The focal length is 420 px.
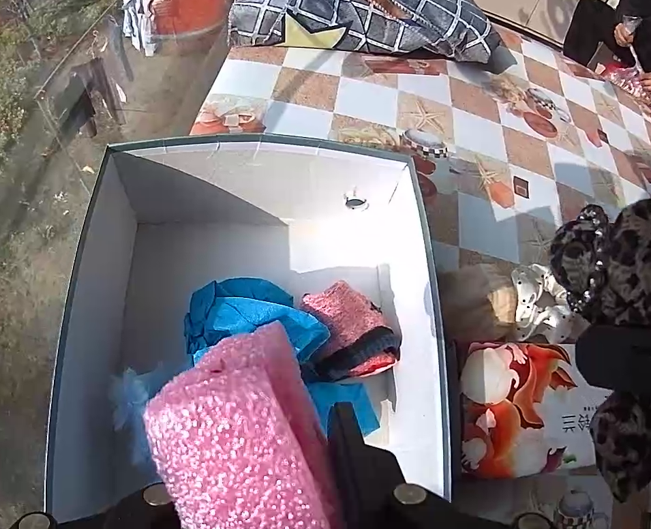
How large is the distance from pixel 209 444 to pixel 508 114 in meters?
0.531

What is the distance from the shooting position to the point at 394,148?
40.7cm

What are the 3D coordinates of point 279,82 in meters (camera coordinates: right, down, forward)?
(-0.045, -0.201, 0.427)

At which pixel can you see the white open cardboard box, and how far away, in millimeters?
(88,282), 219 millimeters

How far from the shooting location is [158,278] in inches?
12.14

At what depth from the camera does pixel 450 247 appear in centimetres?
36.7

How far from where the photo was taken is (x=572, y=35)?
1.265 m

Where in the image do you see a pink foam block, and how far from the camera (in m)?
[249, 480], 0.062 m

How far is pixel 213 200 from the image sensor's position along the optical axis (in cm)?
31.4

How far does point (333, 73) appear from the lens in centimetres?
44.6

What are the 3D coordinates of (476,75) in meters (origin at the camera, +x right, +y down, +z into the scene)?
(0.207, -0.257, 0.498)

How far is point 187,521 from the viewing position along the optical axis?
0.061 metres

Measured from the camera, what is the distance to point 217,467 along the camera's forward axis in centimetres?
6.2

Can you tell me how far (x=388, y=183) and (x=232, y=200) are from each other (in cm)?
11.8

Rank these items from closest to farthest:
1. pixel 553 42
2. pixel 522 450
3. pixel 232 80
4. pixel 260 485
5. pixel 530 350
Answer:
pixel 260 485
pixel 522 450
pixel 530 350
pixel 232 80
pixel 553 42

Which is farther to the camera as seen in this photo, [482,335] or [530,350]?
[482,335]

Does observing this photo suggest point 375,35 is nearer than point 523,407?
No

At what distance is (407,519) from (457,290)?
244mm

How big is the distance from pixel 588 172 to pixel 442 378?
0.415m
